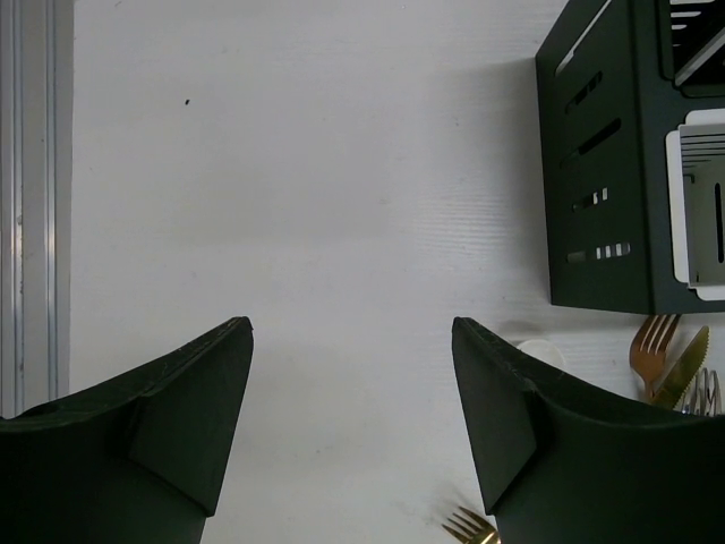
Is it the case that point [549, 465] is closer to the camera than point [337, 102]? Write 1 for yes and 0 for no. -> 1
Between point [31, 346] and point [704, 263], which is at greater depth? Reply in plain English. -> Point [31, 346].
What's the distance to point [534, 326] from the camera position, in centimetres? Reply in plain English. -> I'd say 32.5cm.
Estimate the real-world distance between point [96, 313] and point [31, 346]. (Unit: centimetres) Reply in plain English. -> Around 7.8cm, point to point.
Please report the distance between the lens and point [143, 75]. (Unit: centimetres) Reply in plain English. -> About 35.0cm.
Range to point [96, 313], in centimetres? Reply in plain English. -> About 34.6cm.
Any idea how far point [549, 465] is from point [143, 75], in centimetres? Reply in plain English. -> Looks like 39.7cm.
